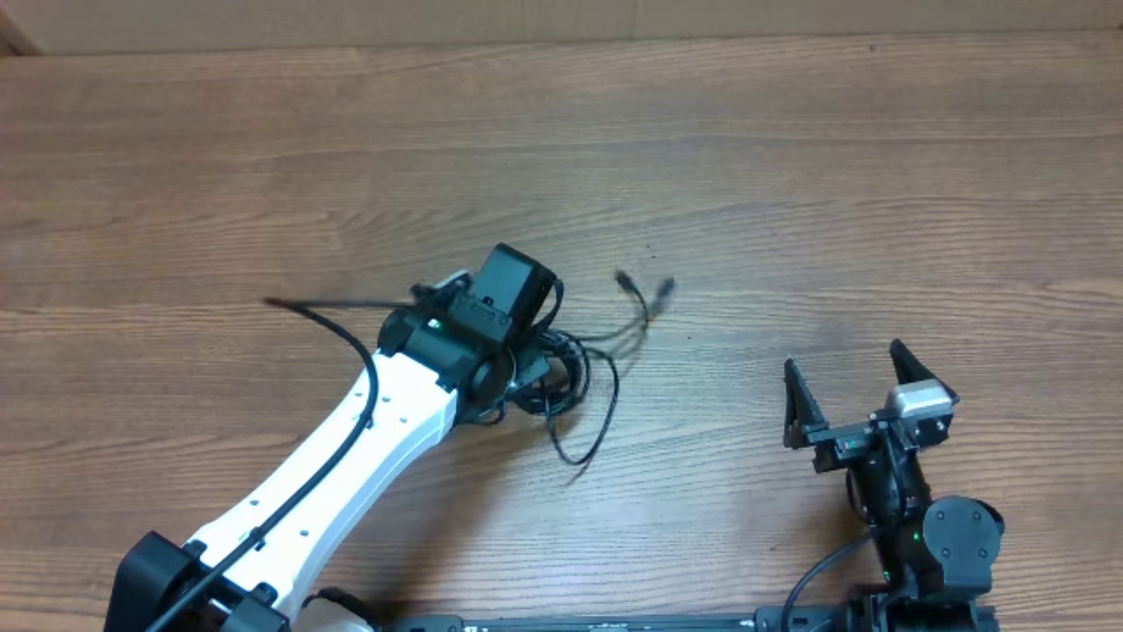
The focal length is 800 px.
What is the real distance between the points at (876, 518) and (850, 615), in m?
0.09
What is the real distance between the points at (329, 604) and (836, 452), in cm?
44.3
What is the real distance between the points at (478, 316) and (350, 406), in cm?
14.1
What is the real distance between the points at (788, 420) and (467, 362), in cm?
34.5
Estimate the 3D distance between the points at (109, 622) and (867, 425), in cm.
56.8
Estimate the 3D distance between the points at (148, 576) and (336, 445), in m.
0.12
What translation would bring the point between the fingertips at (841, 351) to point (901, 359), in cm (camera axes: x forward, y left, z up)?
-1.1, -5.1, -0.6
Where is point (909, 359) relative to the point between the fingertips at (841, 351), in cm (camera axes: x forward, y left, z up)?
-2.3, -5.4, -0.5
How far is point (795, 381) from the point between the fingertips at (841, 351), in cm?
6.0
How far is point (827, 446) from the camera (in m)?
0.69
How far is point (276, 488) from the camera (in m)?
0.45
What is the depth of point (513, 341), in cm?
72.9
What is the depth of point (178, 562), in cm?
40.9
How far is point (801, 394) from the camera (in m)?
0.71
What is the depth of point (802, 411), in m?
0.70
